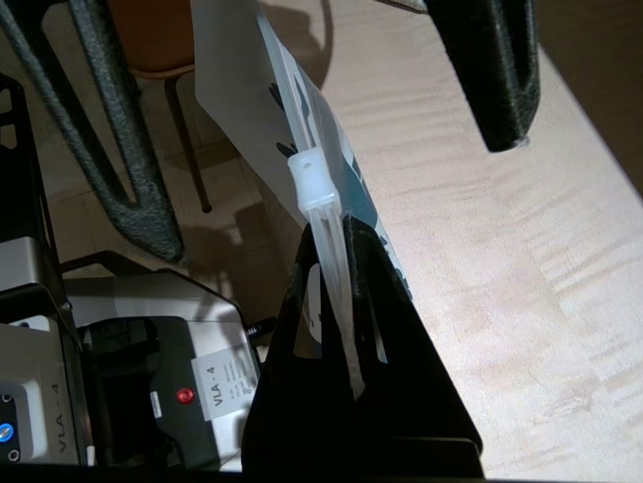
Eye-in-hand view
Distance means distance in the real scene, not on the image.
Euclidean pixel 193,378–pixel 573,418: 23.3 inches
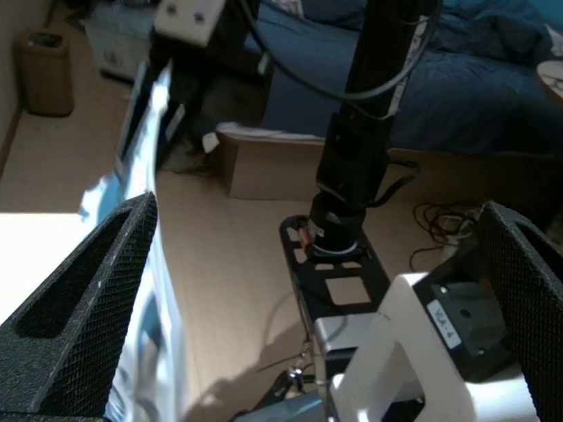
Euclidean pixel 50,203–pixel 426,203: 58.3 inches
